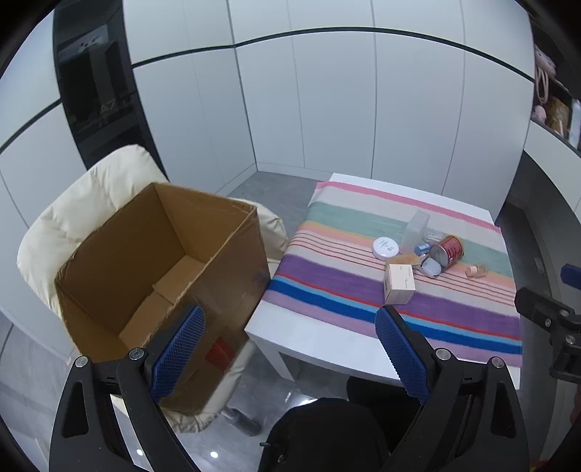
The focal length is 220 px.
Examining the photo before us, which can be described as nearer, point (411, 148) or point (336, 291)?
point (336, 291)

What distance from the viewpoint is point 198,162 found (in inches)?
46.93

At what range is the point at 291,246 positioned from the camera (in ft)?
1.539

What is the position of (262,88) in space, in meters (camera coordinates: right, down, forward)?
(-0.175, -1.023, 1.193)

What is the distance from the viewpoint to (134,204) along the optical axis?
0.361 m

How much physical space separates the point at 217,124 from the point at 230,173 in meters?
0.371

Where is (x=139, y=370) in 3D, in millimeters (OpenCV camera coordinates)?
(-52, 43, 55)

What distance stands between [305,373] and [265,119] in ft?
4.909

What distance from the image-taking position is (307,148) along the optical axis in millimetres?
1382

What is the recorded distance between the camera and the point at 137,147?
495 millimetres

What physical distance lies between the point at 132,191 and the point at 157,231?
0.192 metres

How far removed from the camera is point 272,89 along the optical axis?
1.170 metres

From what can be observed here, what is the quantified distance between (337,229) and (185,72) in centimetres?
117.4

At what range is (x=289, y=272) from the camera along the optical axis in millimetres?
419

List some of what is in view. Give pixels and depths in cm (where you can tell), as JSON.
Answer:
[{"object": "cream cushioned chair", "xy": [91, 189]}, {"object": "open cardboard box", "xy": [163, 261], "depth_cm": 47.4}]

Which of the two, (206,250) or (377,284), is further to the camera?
(206,250)

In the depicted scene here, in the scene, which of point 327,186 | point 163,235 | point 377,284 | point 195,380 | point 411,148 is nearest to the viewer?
point 195,380

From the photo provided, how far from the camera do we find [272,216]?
468 millimetres
